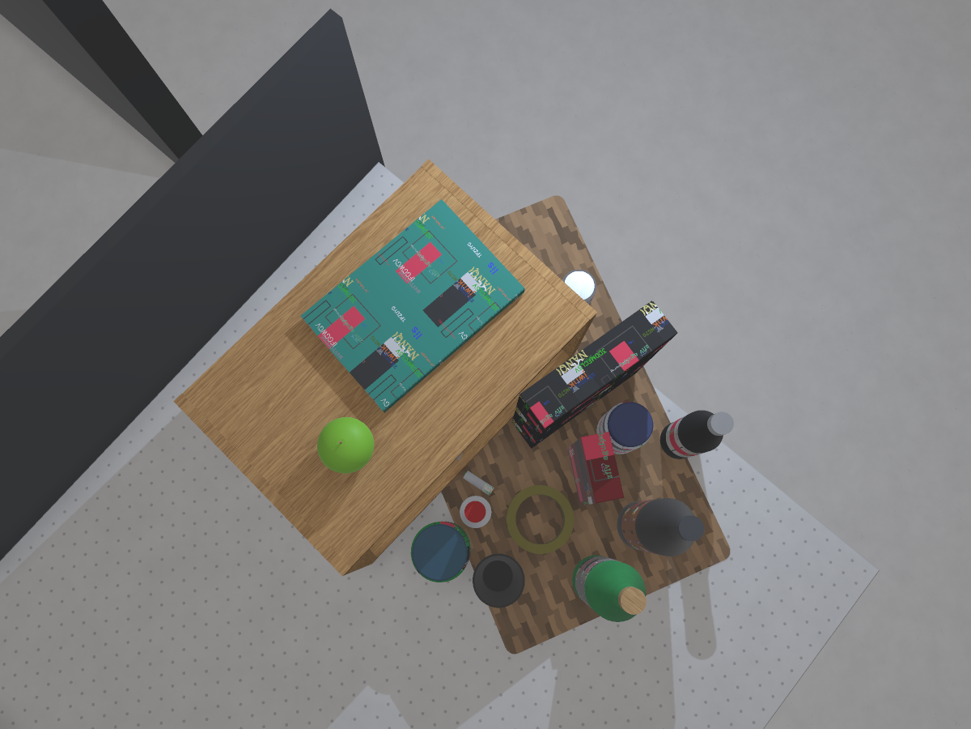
Seen from the camera, of the battery at <478, 483> and the bottle at <609, 587> the further one is the battery.
The box at <591, 373> lies at roughly 95.9 cm from the camera.
In this image, the depth of the spot at <683, 402> is roughly 194.1 cm.
The camera is separated from the spot at <608, 414> by 114.4 cm.
The camera is separated from the spot at <902, 493> by 189.6 cm.
From the viewpoint of this photo, the spot at <431, 486> is 120.0 cm away.
The distance separating the battery at <478, 483> and the box at <591, 373> is roughly 33.1 cm.
In camera coordinates, the spot at <415, 562> has a depth of 107.4 cm.
